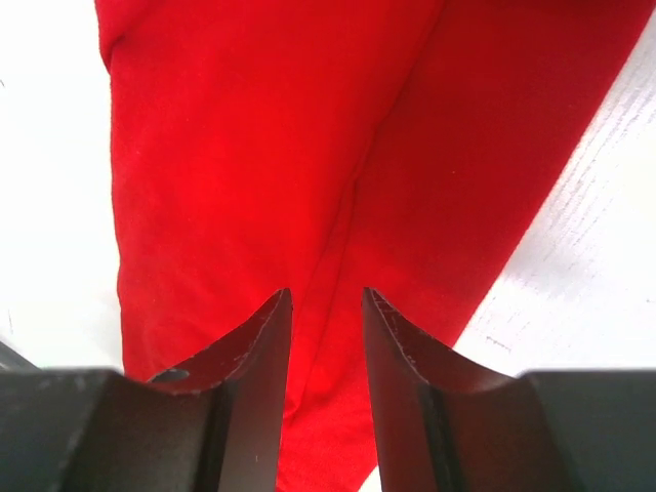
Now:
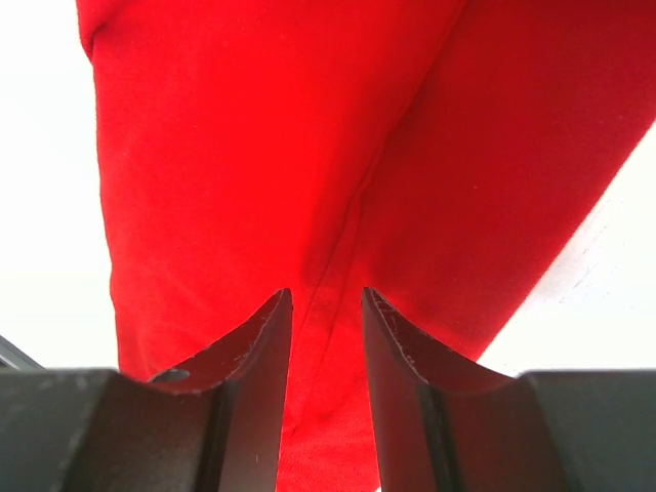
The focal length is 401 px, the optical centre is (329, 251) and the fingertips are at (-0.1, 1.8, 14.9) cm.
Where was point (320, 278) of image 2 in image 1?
[316, 264]
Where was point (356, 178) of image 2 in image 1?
[348, 169]
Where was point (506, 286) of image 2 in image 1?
[481, 263]
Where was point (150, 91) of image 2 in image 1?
[162, 96]
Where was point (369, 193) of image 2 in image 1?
[360, 182]
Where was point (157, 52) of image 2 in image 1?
[170, 59]
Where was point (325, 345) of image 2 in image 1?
[322, 329]
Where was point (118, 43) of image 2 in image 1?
[135, 53]
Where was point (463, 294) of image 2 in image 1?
[444, 273]
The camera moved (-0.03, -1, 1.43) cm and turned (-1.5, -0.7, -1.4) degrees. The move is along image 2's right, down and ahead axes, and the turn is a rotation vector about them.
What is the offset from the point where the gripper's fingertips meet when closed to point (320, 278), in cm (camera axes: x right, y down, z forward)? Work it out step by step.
Same point in image 1: (316, 264)
Lens distortion: small
Corrected for the turn = (316, 264) rotated by (1.5, 0.7, 1.4) degrees = (321, 253)
Parallax in y = 253 - 278 = -25 px
Pixels from centre = 253 - 251 = 2 px
Depth = (focal length * move down - pixels from centre * move ahead) / parallax = (401 * (-1) - 2 * 1.43) / (-25) = (-401 - 2.86) / (-25) = -403.86 / (-25) = 16.2 cm
Right of the camera = (x - centre x) * depth / focal length = (320 - 329) * 16.2 / 401 = -0.4 cm
Down from the camera = (y - centre y) * depth / focal length = (278 - 251) * 16.2 / 401 = 1.1 cm
Offset = (right, down, depth) - fingertips = (-0.4, 1.1, 16.2) - (-0.1, 1.8, 14.9) = (-0.3, -0.7, 1.3) cm
Is that point where the fingertips would close? maybe
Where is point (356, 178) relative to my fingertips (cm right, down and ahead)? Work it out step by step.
Same point in image 1: (348, 169)
Lens distortion: small
Corrected for the turn = (348, 169) rotated by (1.5, 0.7, 1.4) degrees = (355, 158)
Parallax in y = 158 - 178 = -20 px
Pixels from centre = 158 - 251 = -93 px
Depth = (focal length * move down - pixels from centre * move ahead) / parallax = (401 * (-1) - (-93) * 1.43) / (-20) = (-401 - (-132.99)) / (-20) = -268.01 / (-20) = 13.4 cm
Right of the camera = (x - centre x) * depth / focal length = (356 - 329) * 13.4 / 401 = 0.9 cm
Down from the camera = (y - centre y) * depth / focal length = (178 - 251) * 13.4 / 401 = -2.4 cm
Offset = (right, down, depth) - fingertips = (0.9, -2.4, 13.4) - (-0.1, 1.8, 14.9) = (1.0, -4.2, -1.5) cm
Is that point where the fingertips would close? no
